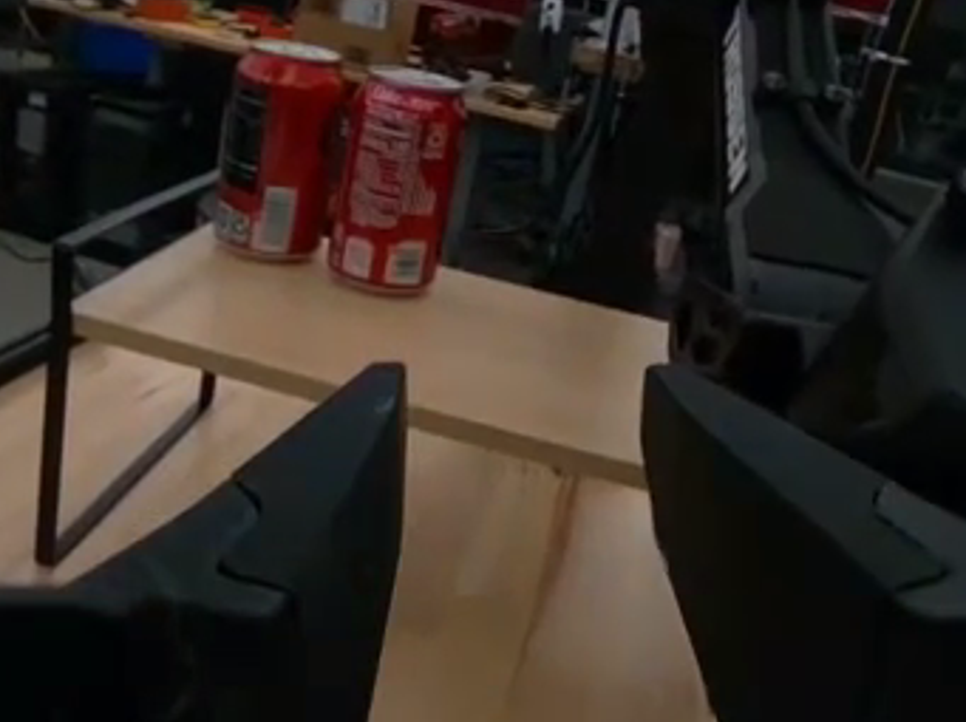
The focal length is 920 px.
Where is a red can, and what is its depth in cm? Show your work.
Location: (406, 114)
Edges: (374, 290), (416, 70)
Span in the image = √((416 - 374)² + (290 - 70)²) = 224 px
Physical span ≈ 12.4 cm
Depth = focal length × physical span / span in the image = 920 × 12.4 / 224 = 50.9 cm
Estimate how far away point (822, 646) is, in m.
0.067
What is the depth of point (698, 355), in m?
0.295
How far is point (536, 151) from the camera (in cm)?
313.4
